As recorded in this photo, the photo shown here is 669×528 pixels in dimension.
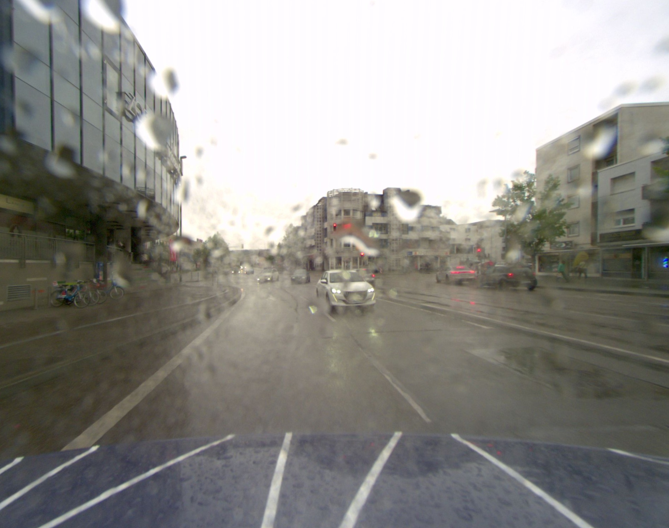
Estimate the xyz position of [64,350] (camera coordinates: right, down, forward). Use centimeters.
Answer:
(-560, 179, 593)

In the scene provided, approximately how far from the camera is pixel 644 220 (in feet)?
89.5

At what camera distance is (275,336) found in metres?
7.82

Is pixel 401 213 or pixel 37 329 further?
pixel 401 213

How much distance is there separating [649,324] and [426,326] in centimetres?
601

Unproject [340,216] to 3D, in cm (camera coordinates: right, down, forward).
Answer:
(59, -1053, 7355)

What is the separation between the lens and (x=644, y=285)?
2720cm

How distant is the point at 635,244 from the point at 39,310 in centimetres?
3762

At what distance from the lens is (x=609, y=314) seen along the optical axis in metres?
11.9

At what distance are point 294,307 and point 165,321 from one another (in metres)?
5.82

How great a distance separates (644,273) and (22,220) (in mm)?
40580

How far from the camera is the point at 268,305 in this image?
14.4m

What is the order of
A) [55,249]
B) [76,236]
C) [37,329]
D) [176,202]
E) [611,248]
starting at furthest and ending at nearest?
[611,248]
[176,202]
[76,236]
[55,249]
[37,329]

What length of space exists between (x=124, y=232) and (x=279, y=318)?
2611cm

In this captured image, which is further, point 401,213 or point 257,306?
point 401,213

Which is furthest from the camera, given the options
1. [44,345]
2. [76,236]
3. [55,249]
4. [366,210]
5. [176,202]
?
[366,210]

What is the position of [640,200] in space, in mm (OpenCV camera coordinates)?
(22219, -4651, 27604)

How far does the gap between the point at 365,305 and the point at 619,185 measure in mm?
28094

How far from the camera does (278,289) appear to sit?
2513 cm

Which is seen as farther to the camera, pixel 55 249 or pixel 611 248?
pixel 611 248

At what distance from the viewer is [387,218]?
73.8 metres

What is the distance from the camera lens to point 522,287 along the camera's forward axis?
18.9 m

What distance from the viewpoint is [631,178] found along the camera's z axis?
2850 cm
